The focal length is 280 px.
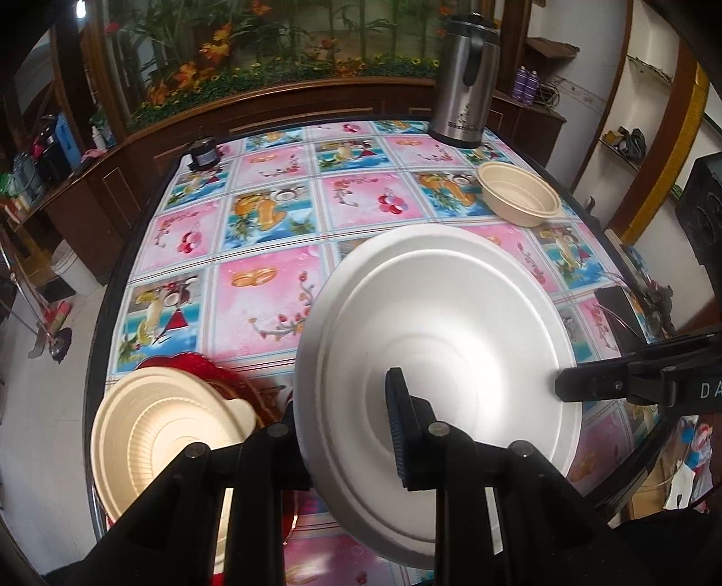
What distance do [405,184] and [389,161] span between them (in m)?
0.08

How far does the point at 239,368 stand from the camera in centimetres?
24.0

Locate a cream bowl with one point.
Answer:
(519, 198)

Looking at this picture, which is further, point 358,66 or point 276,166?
point 358,66

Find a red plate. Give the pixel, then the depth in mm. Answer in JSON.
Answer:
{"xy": [203, 365], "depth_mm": 197}

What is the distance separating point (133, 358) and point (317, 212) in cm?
30.4

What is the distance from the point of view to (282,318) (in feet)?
0.89

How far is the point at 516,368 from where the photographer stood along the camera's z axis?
0.15 meters

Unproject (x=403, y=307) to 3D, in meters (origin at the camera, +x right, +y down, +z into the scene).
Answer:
(0.023, 0.002, 0.146)

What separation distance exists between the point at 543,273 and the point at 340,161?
1.230 feet

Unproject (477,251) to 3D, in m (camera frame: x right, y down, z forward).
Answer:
(0.063, -0.028, 0.138)

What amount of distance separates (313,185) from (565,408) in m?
0.42

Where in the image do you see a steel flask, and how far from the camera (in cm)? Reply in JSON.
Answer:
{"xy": [465, 104], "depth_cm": 42.4}

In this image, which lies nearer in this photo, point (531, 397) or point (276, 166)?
point (531, 397)

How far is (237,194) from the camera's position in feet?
1.28

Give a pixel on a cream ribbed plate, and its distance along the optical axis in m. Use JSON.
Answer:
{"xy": [157, 432], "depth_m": 0.159}

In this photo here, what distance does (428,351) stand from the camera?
154mm

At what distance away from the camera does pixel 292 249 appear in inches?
12.61

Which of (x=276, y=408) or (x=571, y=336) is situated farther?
(x=571, y=336)

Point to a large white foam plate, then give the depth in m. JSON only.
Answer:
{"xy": [451, 325], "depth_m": 0.157}

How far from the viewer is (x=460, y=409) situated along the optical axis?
0.487 feet

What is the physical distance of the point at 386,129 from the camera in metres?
0.53
